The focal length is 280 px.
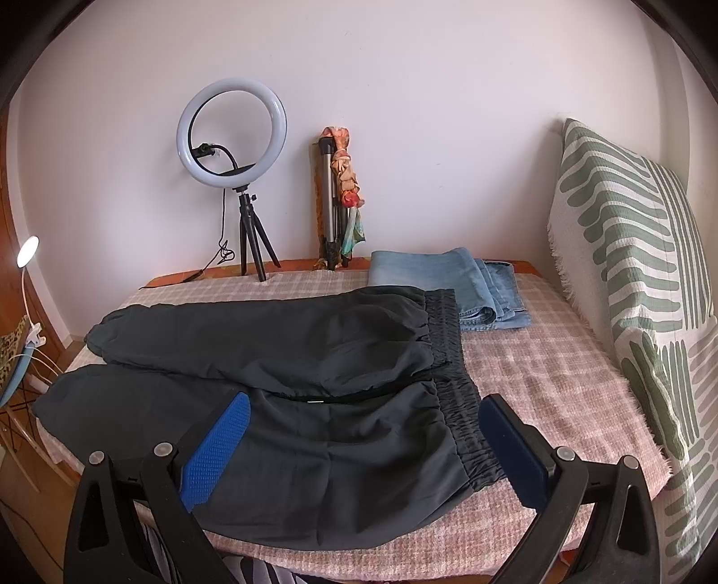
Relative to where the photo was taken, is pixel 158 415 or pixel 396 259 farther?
pixel 396 259

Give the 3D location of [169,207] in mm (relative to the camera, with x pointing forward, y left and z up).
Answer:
(611, 557, 292)

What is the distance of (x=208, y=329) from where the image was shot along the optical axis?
44.7 cm

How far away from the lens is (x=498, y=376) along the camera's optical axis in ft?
1.160

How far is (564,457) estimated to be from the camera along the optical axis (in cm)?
6.0

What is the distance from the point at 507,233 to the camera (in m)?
0.631

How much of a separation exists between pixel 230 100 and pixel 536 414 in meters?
0.837

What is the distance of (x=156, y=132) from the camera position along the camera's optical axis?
47.7 cm

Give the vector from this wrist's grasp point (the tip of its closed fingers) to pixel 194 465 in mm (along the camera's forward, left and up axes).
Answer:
(-68, 51, -9)

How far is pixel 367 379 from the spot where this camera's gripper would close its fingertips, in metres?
0.206

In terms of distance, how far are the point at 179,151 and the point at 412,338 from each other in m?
0.599

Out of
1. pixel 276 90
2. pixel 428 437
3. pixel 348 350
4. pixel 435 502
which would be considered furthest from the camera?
pixel 276 90

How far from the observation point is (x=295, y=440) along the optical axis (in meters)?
0.277

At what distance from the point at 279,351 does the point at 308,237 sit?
1.232 feet

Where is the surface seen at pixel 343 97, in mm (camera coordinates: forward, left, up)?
(468, 42, 458)

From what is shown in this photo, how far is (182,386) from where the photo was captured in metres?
0.337

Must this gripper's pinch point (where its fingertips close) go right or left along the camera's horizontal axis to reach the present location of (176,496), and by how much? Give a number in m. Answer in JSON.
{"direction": "left", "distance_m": 0.049}

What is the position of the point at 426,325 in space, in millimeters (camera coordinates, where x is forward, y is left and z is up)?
(383, -89, -23)

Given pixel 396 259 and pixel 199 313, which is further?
pixel 396 259

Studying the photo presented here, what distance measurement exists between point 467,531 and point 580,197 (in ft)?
2.119

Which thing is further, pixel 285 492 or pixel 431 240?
pixel 431 240

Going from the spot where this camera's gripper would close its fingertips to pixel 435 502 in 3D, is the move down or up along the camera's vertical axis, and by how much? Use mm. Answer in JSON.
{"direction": "down", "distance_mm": 143}

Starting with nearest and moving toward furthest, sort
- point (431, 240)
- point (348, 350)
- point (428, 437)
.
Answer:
point (428, 437) < point (348, 350) < point (431, 240)

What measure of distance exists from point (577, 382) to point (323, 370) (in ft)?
1.244

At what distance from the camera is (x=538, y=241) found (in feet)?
2.076

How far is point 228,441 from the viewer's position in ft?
0.274

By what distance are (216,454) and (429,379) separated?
11.37 inches
